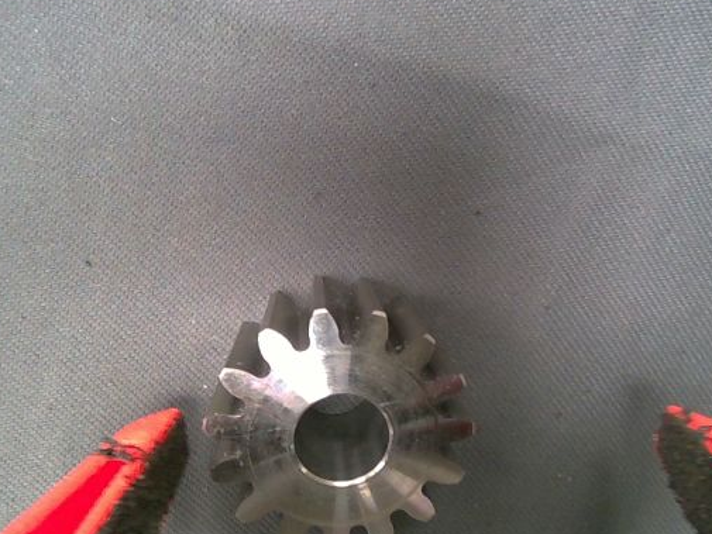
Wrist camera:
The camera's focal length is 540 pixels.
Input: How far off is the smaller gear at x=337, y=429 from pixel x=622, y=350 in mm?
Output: 59 mm.
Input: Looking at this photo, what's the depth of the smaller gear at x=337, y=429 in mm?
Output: 95 mm.
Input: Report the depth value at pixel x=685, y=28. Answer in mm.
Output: 94 mm.
